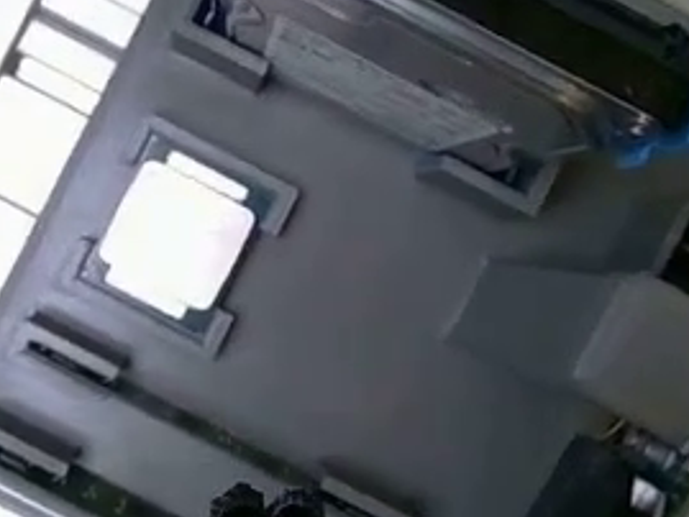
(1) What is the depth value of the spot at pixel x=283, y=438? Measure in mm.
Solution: It's 348 mm away.
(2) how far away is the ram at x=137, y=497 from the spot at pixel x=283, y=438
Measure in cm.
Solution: Straight line: 5.4 cm.
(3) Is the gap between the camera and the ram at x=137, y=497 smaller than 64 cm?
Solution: Yes
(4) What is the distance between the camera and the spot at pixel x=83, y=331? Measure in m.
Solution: I'd estimate 0.336 m.
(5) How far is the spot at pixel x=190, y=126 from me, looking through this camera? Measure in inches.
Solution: Close to 13.4 in.
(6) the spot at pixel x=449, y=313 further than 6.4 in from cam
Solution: Yes
